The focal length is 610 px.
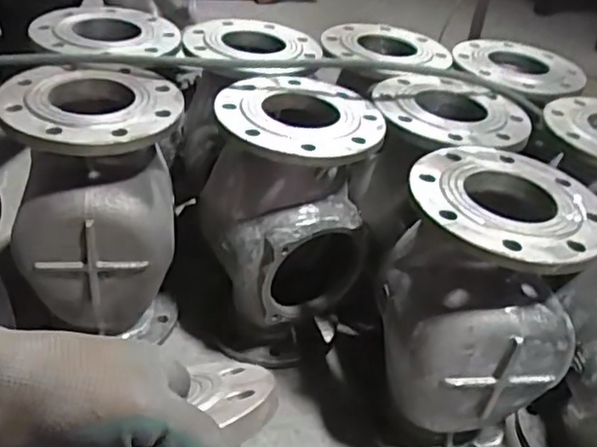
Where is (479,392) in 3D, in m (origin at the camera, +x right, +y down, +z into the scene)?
(0.203, 0.190, 0.696)

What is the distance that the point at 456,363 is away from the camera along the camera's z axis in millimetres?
660

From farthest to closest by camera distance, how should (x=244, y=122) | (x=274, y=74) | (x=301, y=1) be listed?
(x=301, y=1) → (x=274, y=74) → (x=244, y=122)

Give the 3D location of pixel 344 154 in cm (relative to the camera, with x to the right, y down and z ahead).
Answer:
(5.4, -8.1, 71.8)

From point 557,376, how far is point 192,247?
31.31 inches

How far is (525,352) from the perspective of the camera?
2.168ft

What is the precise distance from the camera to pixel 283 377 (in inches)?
35.37

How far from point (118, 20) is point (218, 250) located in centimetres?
40.0

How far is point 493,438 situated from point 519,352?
0.781ft

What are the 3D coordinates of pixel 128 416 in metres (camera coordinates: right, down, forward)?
(-0.079, 0.090, 0.283)

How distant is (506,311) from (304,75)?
432mm

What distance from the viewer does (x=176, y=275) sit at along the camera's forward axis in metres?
1.360

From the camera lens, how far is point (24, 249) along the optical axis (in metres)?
0.734

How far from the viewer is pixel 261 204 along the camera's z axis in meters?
0.771

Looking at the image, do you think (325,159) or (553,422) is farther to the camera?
(553,422)

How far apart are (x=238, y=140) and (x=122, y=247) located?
191 mm

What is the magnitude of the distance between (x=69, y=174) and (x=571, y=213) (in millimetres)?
573

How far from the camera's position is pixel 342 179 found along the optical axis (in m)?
0.804

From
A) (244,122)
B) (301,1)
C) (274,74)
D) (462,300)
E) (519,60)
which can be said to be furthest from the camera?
(301,1)

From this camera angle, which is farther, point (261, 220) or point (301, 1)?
point (301, 1)

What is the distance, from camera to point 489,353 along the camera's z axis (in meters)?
0.656

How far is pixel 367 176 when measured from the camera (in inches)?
36.94

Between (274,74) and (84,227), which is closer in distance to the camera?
(84,227)
